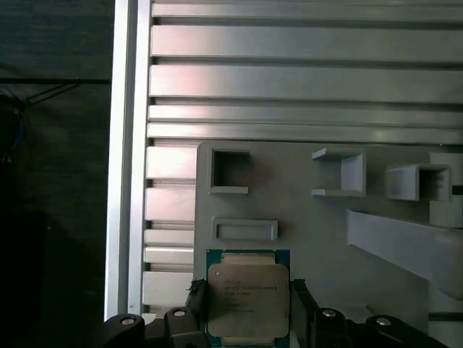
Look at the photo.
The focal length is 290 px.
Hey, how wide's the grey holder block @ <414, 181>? 2.9 cm
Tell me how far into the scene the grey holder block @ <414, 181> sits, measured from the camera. 22.8 cm
